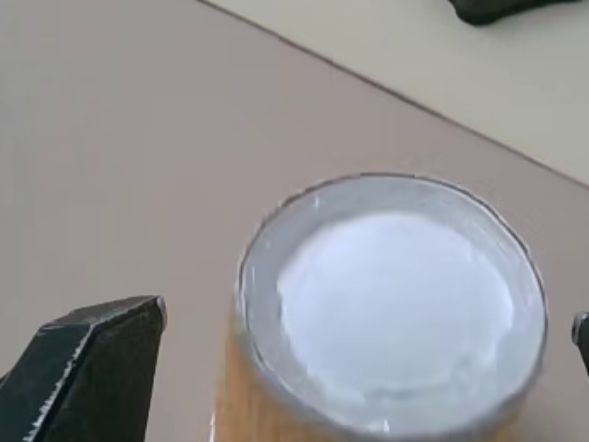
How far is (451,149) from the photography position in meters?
0.26

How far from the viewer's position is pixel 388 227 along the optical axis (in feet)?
0.40

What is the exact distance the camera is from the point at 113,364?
7.8 centimetres

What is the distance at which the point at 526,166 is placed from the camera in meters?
0.26

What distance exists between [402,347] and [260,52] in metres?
0.20

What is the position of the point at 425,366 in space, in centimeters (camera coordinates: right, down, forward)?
(2.1, 2.3, 10.6)

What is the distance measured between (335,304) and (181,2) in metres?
0.23

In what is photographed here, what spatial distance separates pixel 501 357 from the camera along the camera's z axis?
109mm

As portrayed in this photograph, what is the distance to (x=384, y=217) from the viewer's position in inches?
4.87

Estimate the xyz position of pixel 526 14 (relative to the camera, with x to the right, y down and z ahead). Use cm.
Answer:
(10.8, -9.5, 31.7)

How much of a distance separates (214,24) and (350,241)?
202 millimetres

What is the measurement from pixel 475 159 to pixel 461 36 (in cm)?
7.5

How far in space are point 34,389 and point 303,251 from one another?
6.0 cm

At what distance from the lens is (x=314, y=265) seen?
11.7 cm

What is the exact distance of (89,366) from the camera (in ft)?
0.23

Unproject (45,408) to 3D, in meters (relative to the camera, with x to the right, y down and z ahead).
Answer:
(-0.024, 0.018, 0.064)

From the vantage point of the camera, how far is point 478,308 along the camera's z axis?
11.4 centimetres
